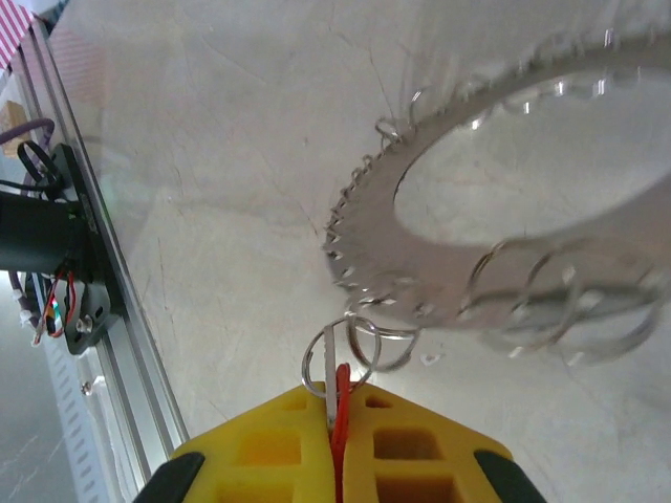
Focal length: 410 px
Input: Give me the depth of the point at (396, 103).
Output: 208 mm
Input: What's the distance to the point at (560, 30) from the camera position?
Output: 170 mm
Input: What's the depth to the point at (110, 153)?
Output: 355 mm
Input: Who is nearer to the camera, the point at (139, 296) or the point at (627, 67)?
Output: the point at (627, 67)
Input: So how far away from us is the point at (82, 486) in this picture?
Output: 316 mm
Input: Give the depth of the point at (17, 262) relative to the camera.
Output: 311 mm
